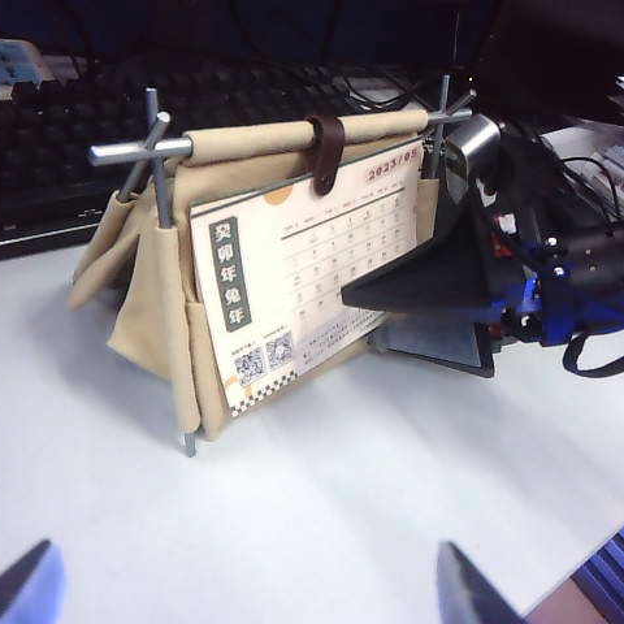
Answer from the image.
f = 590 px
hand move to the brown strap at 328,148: Right by 1.9 cm / up by 0.7 cm / forward by 23.8 cm
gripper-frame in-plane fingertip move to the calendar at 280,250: Left by 0.5 cm / down by 4.2 cm
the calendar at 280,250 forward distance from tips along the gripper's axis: 22.2 cm
